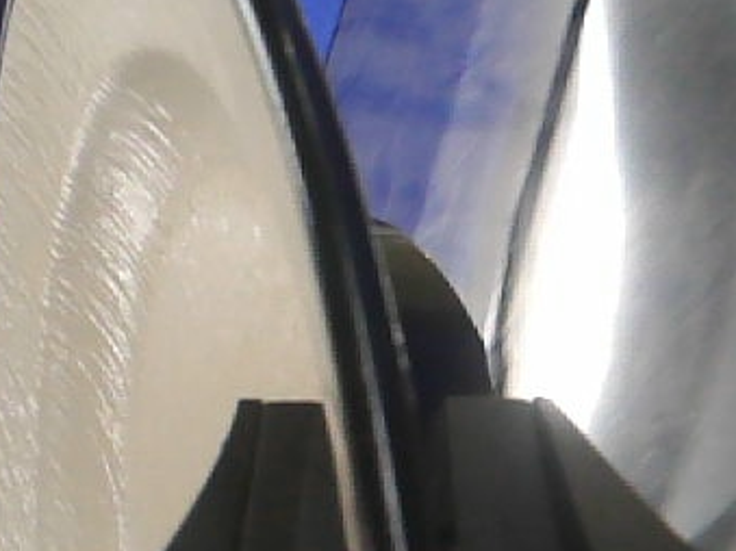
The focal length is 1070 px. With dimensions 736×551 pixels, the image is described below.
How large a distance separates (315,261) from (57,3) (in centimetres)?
13.0

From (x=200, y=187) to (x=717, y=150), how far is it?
0.289m

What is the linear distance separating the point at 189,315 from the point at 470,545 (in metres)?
0.128

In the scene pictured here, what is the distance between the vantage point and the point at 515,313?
1.633 feet

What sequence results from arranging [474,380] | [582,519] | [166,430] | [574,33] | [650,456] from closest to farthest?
[582,519], [474,380], [166,430], [650,456], [574,33]

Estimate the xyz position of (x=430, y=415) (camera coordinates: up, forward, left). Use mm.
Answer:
(-13, 101, -6)

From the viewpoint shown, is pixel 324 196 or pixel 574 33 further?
pixel 574 33

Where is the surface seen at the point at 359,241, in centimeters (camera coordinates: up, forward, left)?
(0.3, 10.1, 0.1)

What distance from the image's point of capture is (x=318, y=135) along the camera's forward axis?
0.345 feet

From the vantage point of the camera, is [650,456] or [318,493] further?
[650,456]

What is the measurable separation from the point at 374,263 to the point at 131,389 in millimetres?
139

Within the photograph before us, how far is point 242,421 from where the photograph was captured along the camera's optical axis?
4.16 inches

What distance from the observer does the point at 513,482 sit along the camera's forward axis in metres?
0.094

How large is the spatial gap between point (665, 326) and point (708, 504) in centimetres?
7.3

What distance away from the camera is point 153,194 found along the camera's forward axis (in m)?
0.211

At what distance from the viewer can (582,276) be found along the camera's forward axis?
18.56 inches

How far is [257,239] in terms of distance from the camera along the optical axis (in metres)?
0.179

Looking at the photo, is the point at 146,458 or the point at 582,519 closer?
the point at 582,519

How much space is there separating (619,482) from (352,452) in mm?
23

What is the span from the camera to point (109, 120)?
0.213m

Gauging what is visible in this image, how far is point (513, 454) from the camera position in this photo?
9.7cm

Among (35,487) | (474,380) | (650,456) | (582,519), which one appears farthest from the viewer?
(650,456)

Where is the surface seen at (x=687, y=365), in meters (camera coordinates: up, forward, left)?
(-0.034, 0.408, -0.120)
